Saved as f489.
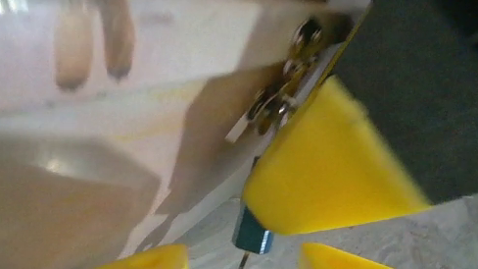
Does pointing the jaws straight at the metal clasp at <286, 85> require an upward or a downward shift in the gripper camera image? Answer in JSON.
{"result": "up"}

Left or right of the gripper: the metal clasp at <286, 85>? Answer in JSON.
{"result": "right"}

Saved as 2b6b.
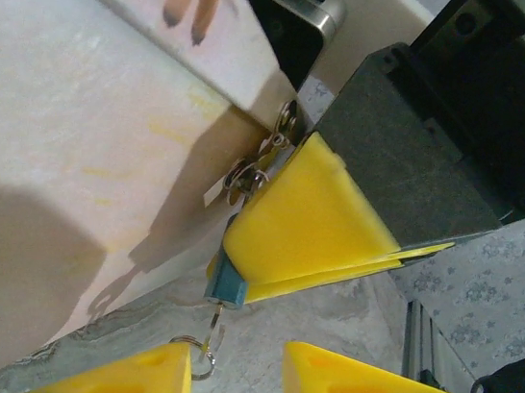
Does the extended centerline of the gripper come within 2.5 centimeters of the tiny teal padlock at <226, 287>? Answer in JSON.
{"result": true}

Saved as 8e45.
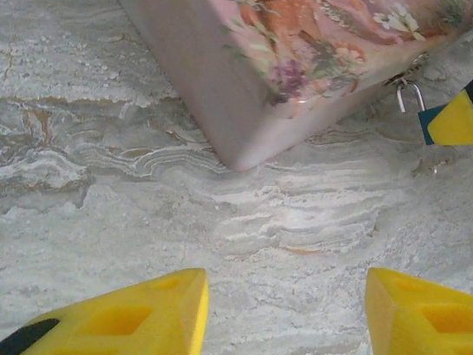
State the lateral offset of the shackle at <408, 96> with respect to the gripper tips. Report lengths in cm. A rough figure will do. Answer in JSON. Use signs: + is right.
{"right_cm": 12}

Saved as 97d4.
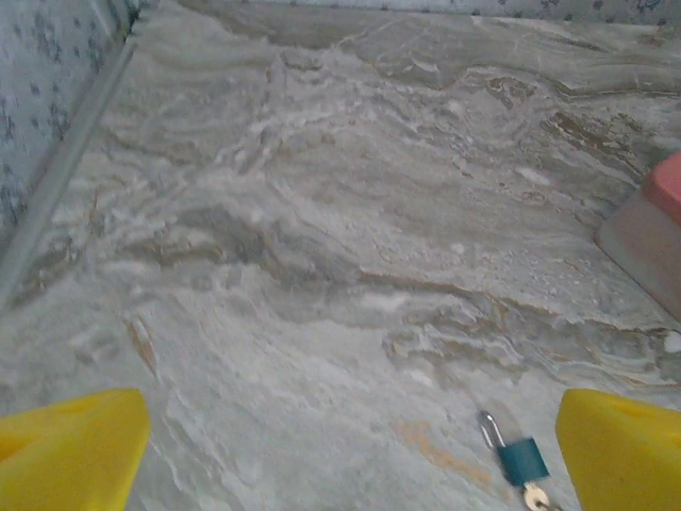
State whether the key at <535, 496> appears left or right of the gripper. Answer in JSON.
{"result": "right"}

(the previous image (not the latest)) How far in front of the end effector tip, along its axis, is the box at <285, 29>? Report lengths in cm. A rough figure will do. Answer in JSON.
{"result_cm": 11}

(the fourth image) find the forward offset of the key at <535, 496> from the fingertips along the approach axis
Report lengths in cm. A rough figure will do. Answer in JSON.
{"result_cm": 11}

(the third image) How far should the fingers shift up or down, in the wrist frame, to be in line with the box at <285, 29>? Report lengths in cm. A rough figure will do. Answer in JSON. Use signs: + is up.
{"up_cm": 6}

